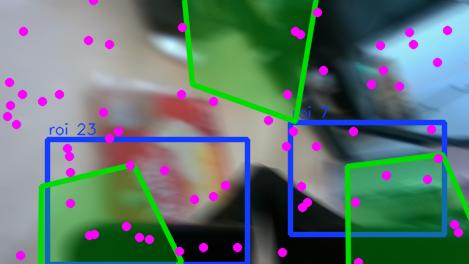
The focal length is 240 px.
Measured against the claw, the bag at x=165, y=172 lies left.
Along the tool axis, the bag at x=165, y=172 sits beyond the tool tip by 3.0 inches.
